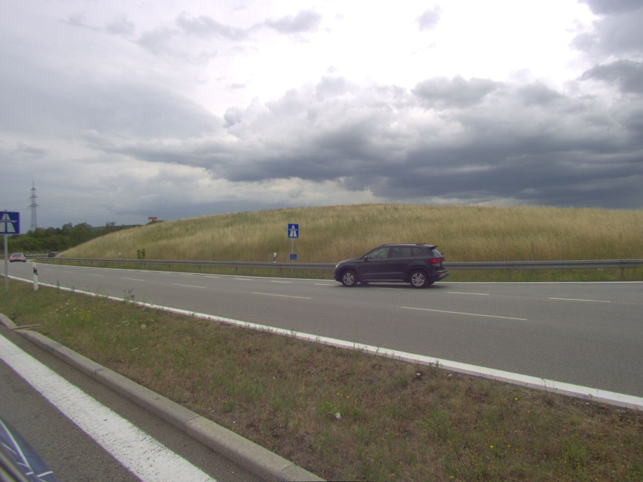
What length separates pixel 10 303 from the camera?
11.0m

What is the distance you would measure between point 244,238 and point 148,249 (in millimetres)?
14662

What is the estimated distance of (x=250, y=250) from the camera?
33.3 metres

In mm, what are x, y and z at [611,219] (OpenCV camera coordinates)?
(20252, -1443, 27594)

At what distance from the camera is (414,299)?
438 inches

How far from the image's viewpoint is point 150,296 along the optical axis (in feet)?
42.6

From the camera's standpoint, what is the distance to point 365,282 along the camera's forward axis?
14743 millimetres

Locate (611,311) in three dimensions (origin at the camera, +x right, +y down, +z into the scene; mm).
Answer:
(6113, 1435, 8316)

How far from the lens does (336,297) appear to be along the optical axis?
1192 centimetres

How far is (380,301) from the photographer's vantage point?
1097 centimetres

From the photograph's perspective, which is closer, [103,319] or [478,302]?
[103,319]

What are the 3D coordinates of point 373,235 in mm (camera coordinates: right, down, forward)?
(4112, -448, 31564)

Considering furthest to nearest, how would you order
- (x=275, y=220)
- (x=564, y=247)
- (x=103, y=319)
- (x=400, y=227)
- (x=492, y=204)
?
(x=275, y=220) → (x=492, y=204) → (x=400, y=227) → (x=564, y=247) → (x=103, y=319)

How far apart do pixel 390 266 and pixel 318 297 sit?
3.50 meters

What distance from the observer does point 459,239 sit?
26062mm

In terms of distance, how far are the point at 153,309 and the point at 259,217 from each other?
4620 centimetres

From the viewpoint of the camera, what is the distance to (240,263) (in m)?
30.0

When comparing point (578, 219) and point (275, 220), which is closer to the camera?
point (578, 219)

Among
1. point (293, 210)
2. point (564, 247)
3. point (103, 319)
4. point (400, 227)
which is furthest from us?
point (293, 210)

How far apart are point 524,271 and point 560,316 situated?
12092mm

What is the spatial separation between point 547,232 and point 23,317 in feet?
90.1

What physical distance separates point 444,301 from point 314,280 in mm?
10124

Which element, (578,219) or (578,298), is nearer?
(578,298)
